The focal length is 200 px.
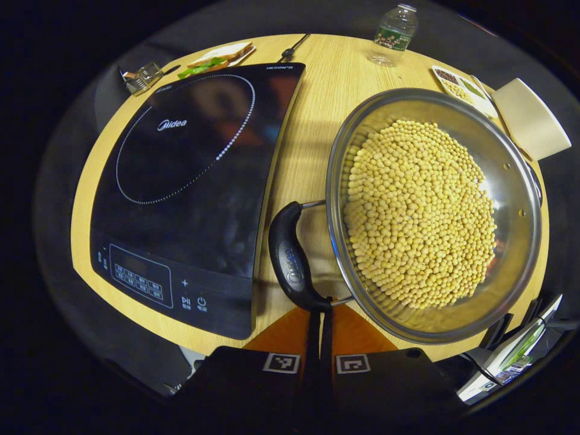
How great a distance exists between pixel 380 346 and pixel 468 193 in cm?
21.6

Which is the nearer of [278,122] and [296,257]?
[296,257]

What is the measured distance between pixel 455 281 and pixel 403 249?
84 millimetres

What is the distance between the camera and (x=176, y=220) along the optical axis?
15.2 cm

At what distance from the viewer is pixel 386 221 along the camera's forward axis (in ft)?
0.52

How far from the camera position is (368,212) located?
159 millimetres

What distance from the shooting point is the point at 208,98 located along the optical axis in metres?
0.17

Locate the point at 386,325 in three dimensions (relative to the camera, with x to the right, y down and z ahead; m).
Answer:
(0.062, 0.084, 0.099)

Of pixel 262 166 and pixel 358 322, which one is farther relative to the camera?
pixel 262 166

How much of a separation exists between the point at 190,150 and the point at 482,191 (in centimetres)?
34.1

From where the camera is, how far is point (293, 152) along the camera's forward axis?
0.19 meters

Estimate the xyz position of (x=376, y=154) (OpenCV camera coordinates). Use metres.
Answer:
(0.083, -0.072, 0.168)

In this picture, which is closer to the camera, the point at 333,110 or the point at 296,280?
the point at 296,280

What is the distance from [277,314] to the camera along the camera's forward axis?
171mm

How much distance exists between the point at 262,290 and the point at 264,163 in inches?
5.21

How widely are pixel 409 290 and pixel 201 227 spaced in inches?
7.87

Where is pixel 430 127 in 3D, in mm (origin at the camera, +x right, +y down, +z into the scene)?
(165, -130, 166)

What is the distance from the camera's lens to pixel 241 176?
15.4 centimetres

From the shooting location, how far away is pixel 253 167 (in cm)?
15.5

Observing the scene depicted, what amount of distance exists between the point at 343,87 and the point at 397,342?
0.37 m

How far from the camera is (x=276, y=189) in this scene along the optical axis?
7.32 inches
